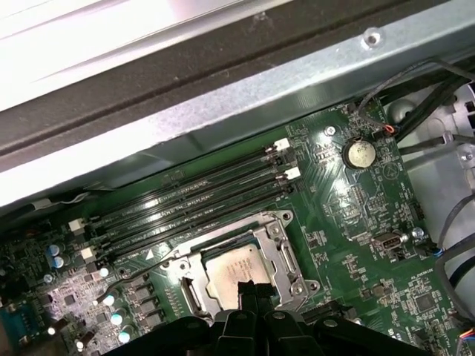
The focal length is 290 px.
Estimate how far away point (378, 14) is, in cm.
6.4
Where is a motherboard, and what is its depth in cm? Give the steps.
Pixel: (306, 208)
Opposite edges: (17, 229), (426, 229)
Size in the image = 426 - 17 = 409 px
True size ≈ 29.9 cm
Distance from the camera = focal length × true size / size in the image = 290 × 29.9 / 409 = 21.2 cm
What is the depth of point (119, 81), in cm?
6.1
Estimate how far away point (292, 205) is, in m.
0.214
